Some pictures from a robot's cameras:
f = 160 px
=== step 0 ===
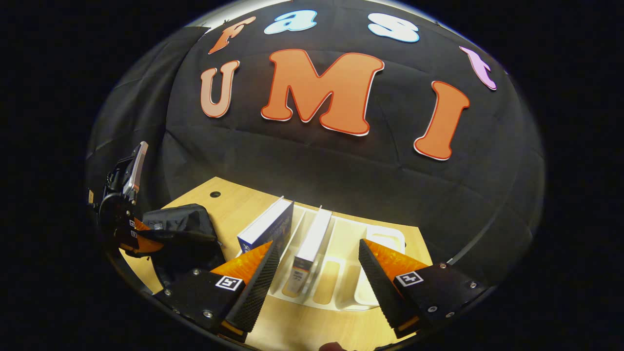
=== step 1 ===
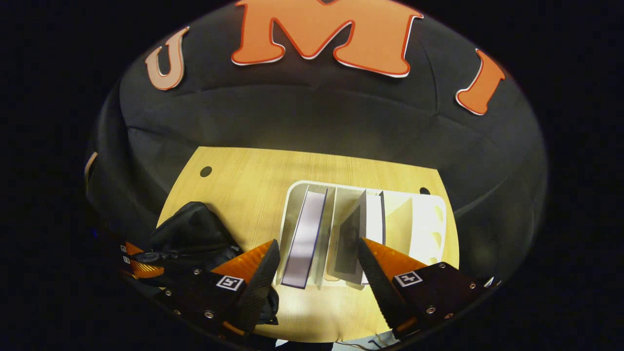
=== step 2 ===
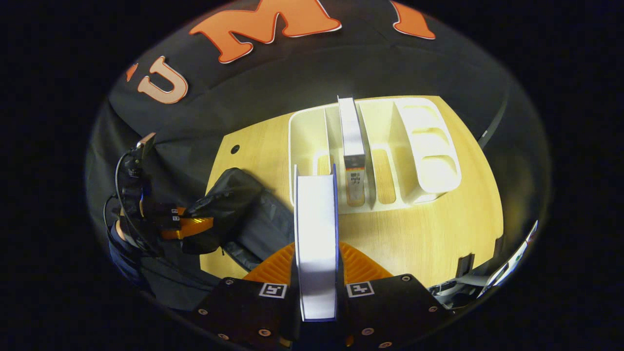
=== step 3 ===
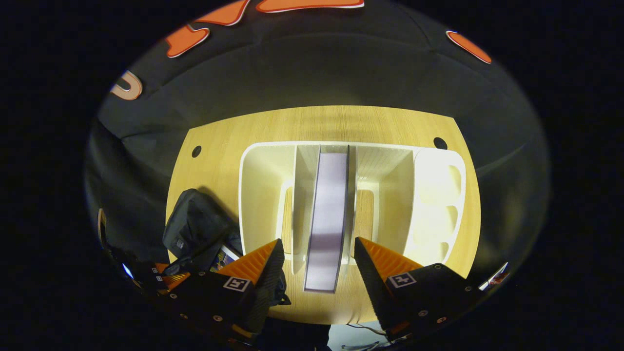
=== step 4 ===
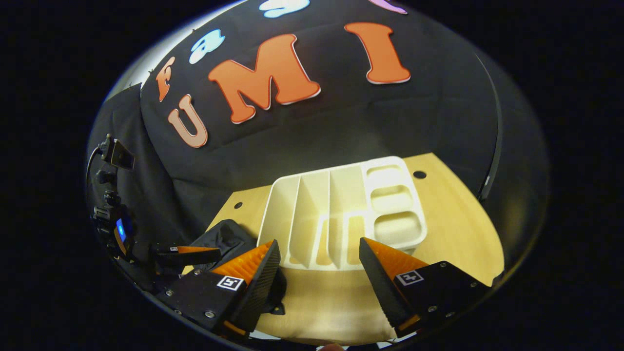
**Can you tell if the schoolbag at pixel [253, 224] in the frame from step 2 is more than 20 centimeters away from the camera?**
Yep

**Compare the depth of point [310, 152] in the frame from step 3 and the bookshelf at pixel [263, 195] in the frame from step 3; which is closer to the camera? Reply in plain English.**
Closer: point [310, 152] in the frame from step 3

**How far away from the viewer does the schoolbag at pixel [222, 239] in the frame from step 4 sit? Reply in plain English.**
I'd estimate 46.5 centimeters.

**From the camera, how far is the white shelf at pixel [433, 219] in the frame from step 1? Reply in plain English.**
27.2 centimeters from the camera.

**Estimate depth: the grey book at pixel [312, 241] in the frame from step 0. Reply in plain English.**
About 24.3 centimeters from the camera.

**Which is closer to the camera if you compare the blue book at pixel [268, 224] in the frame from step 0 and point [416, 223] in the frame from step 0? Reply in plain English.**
That would be the blue book at pixel [268, 224] in the frame from step 0.

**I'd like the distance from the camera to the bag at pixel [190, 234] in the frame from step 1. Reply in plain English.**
About 31.0 centimeters from the camera.

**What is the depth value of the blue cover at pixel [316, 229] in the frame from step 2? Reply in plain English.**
About 12.2 centimeters from the camera.

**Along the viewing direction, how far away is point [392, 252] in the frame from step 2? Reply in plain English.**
Looks like 31.1 centimeters.

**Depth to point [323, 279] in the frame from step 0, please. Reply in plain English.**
It's about 35.4 centimeters away.

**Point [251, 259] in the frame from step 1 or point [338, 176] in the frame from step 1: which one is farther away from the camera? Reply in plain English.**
I'd go with point [338, 176] in the frame from step 1.

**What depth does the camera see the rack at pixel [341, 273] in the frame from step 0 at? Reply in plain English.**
I'd say 37.9 centimeters.

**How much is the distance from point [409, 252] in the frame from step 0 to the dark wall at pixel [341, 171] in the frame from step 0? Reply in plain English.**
Straight line: 45.2 centimeters.

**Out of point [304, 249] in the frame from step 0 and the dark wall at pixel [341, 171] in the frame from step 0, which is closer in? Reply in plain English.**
Point [304, 249] in the frame from step 0 is the nearer one.

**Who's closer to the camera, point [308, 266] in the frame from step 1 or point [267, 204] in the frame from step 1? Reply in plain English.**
The closer one is point [308, 266] in the frame from step 1.

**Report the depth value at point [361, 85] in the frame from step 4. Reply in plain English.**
38.3 centimeters from the camera.

